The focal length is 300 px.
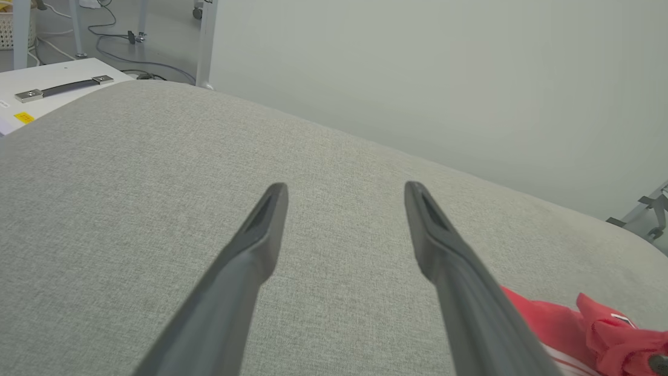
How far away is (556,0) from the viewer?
1.689ft

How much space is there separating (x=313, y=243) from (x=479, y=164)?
2.056 ft

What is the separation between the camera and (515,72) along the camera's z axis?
602 millimetres

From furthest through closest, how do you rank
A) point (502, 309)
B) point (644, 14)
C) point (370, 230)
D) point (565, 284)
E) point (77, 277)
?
point (644, 14) > point (565, 284) > point (370, 230) > point (77, 277) > point (502, 309)

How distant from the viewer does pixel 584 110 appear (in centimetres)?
63.5

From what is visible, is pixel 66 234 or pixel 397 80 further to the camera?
pixel 397 80

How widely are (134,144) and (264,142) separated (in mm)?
139

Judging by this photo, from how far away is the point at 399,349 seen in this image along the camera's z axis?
227mm

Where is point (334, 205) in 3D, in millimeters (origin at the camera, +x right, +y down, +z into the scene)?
(1, 18, 317)

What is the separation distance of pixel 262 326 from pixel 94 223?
0.151 meters

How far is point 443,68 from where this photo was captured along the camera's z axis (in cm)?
61.4

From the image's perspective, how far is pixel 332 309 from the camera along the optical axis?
0.762 ft

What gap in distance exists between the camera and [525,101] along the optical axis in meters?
0.637

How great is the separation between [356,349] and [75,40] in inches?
62.62

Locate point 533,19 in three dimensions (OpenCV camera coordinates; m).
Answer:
(0.386, -0.325, 0.539)

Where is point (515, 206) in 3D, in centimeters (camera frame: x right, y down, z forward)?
(29.1, 2.9, 47.1)

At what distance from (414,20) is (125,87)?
1.700ft

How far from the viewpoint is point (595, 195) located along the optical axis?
2.525 feet

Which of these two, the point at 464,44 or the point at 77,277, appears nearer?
the point at 77,277

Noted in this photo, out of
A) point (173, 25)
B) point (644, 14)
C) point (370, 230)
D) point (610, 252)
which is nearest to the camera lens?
point (370, 230)

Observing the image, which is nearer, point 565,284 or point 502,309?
point 502,309

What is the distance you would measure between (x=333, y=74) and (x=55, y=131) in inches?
19.65

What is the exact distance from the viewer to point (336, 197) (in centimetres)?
32.8
